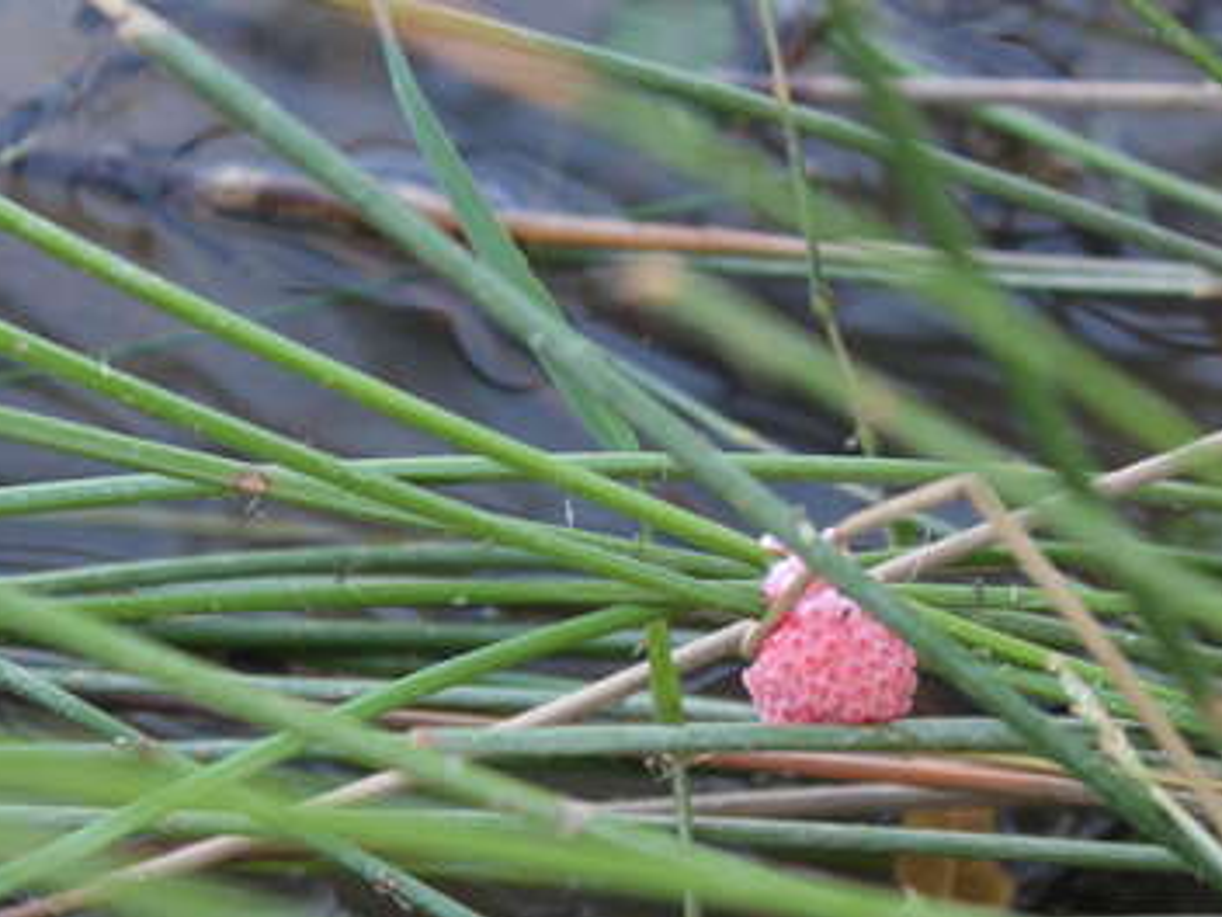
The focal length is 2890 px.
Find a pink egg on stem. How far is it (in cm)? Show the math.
Position in the image: (827, 661)
Edges: (772, 630), (911, 706)
Size in pixels = √((911 - 772)² + (706 - 630)²) = 158 px
Real size ≈ 2.2 cm
Distance from the camera = focal length × real size / size in pixels = 2890 × 2.2 / 158 = 40.2 cm
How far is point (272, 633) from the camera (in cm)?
50.0
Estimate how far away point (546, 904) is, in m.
0.514
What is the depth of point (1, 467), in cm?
54.3
